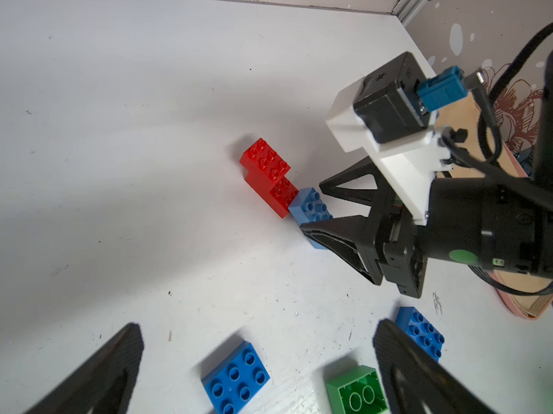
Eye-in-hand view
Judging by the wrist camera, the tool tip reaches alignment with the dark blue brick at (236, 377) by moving down.
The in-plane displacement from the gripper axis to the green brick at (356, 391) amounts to 9.6 centimetres to the right and 17.3 centimetres down.
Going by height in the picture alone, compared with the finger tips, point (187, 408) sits lower.
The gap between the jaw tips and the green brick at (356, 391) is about 20.8 centimetres.
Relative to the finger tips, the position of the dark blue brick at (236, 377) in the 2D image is lower.
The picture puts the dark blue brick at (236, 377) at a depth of 19.9 centimetres.
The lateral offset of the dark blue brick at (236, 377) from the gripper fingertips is 1.6 centimetres to the left.
